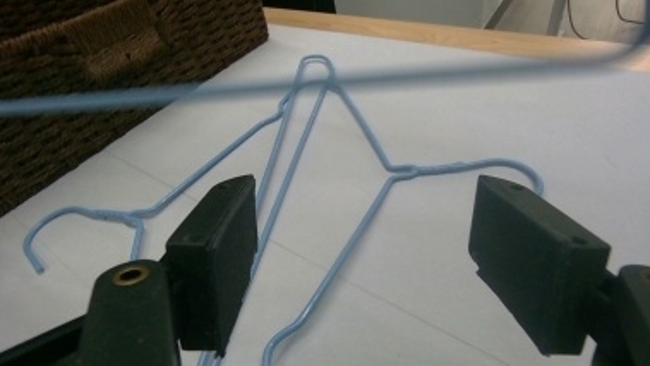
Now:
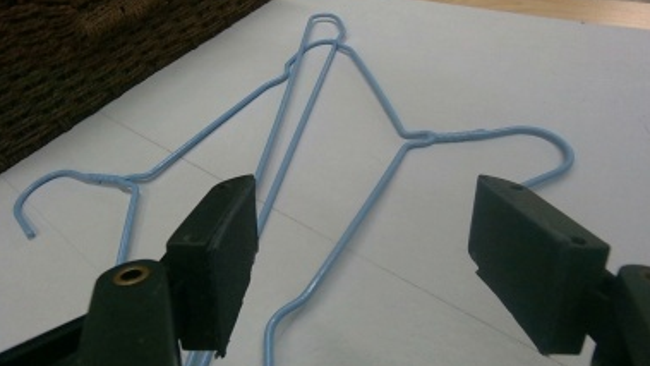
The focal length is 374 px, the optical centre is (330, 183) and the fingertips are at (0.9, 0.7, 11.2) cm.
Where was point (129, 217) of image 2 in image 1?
[134, 251]
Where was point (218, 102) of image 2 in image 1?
[217, 139]
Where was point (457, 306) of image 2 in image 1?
[441, 328]
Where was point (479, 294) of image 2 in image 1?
[462, 316]
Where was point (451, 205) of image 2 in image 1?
[435, 233]
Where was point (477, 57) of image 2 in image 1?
[456, 95]
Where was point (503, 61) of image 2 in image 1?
[479, 98]
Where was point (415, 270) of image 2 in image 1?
[403, 295]
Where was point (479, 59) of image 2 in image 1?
[458, 96]
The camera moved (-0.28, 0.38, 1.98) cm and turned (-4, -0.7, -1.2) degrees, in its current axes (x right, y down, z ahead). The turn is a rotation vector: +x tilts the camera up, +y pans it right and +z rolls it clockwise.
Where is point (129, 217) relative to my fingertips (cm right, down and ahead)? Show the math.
In image 1: (134, 251)
Lens distortion: small, but the point shifts too little to triangulate reliably
Depth: about 24.6 cm
Right of the camera = (x - centre x) * depth / focal length = (129 - 330) * 24.6 / 374 = -13.2 cm
Down from the camera = (y - centre y) * depth / focal length = (217 - 183) * 24.6 / 374 = 2.2 cm
From the fingertips = (right, down, depth) - fingertips = (-13.2, 2.2, 24.6) - (0.9, 0.7, 11.2) = (-14.1, 1.5, 13.4) cm
Is that point where the fingertips would close? no
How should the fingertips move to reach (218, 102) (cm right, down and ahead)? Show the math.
In image 1: (217, 139)
Lens distortion: small
Corrected for the turn = (217, 139) rotated by (4, 0.7, 1.2) degrees = (222, 110)
Disparity in y = 110 - 102 = 8 px, too small to triangulate
Depth: about 32.4 cm
Right of the camera = (x - centre x) * depth / focal length = (218 - 330) * 32.4 / 374 = -9.7 cm
Down from the camera = (y - centre y) * depth / focal length = (102 - 183) * 32.4 / 374 = -7.0 cm
From the fingertips = (right, down, depth) - fingertips = (-9.7, -7.0, 32.4) - (0.9, 0.7, 11.2) = (-10.6, -7.7, 21.2) cm
Is that point where the fingertips would close? no
